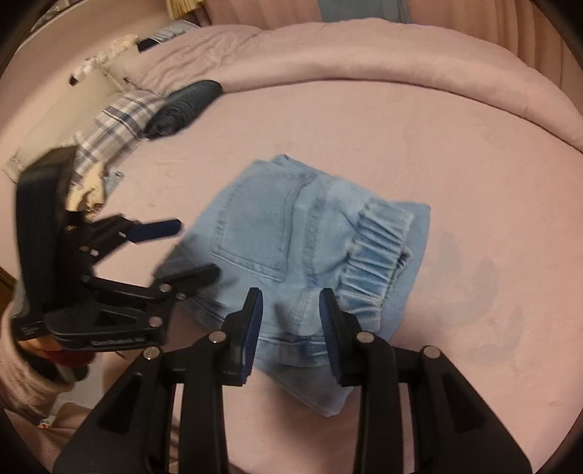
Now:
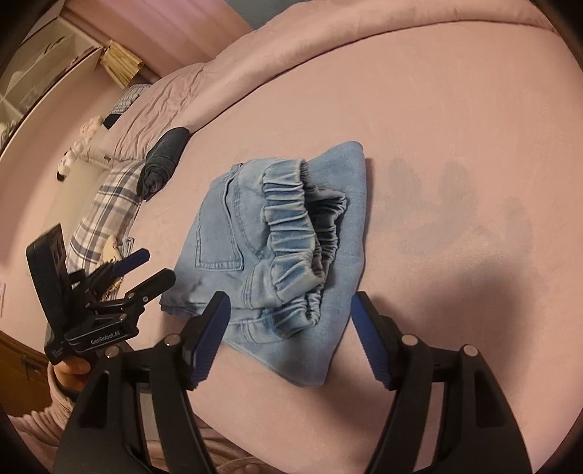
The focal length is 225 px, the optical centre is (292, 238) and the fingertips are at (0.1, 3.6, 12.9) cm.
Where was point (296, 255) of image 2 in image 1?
[368, 298]
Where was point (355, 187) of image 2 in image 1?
[418, 249]
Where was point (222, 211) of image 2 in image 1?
[281, 212]
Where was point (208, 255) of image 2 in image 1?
[232, 245]
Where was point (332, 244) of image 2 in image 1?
[386, 296]
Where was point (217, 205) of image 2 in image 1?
[272, 201]
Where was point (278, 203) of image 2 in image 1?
[372, 244]
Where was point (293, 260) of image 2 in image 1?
[365, 301]
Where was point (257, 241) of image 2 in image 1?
[323, 266]
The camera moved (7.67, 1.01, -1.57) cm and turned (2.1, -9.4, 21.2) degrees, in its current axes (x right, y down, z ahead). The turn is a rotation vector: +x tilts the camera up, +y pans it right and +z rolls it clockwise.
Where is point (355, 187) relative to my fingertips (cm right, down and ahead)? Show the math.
Same point in image 1: (418, 249)
Lens distortion: too large to triangulate
Depth by eye ≈ 15.8 cm
Right of the camera ≈ 4.6 cm
Down from the camera ≈ -3.8 cm
Offset = (right, down, depth) - fingertips = (4.6, -3.8, 15.8) - (0.1, 3.6, 12.9) = (4.5, -7.4, 2.9) cm
Between the fingers? no
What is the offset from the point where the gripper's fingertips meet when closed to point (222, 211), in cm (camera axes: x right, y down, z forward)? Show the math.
Same point in image 1: (281, 212)
Lens distortion: small
Corrected for the turn = (281, 212) rotated by (-2.1, 9.4, -21.2) degrees = (310, 219)
Parallax in x = 310 - 222 = 88 px
Pixels from centre = 310 - 292 = 18 px
Depth = (focal length * move right - pixels from centre * move ahead) / parallax = (225 * 7.67 - 18 * (-1.57)) / 88 = (1725.75 - (-28.26)) / 88 = 1754.01 / 88 = 19.9 cm
Right of the camera ≈ -6.5 cm
Down from the camera ≈ -2.5 cm
Offset = (right, down, depth) - fingertips = (-6.5, -2.5, 19.9) - (0.1, 3.6, 12.9) = (-6.6, -6.1, 7.0) cm
Between the fingers? no
